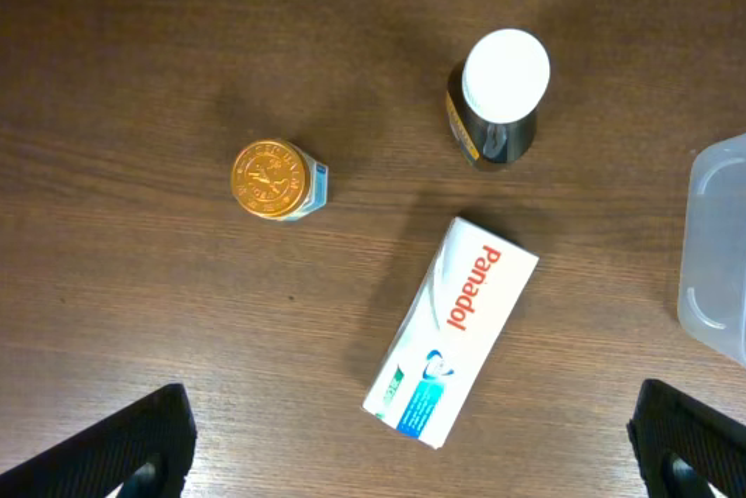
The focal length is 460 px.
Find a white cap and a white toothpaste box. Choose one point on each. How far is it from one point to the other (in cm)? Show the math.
White cap: at (507, 62), depth ≈ 16.2 cm
White toothpaste box: at (479, 270), depth ≈ 24.7 cm
Offset across the image ≈ 7.8 cm
Depth offset = 24.7 − 16.2 = 8.5 cm
Total distance = √(offset across the image² + depth offset²) = √(7.8² + 8.5²) = 11.5 cm
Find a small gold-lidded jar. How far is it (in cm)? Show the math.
Pixel: (280, 180)
Opposite edges: (232, 180), (326, 180)
Apparent size = 326 − 232 = 94 px
Actual size ≈ 5.0 cm
Distance from the camera = focal length × actual size / apparent size = 460 × 5.0 / 94 = 24.5 cm
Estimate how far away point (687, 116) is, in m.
0.263
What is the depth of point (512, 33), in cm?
15.9
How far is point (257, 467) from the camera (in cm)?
29.2
